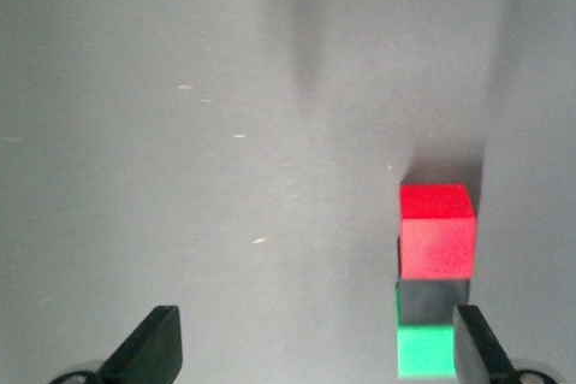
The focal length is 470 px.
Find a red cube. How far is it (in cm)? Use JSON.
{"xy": [438, 223], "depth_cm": 21.6}
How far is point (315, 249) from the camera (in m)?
0.27
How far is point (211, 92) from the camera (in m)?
0.24
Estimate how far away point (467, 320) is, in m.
0.14
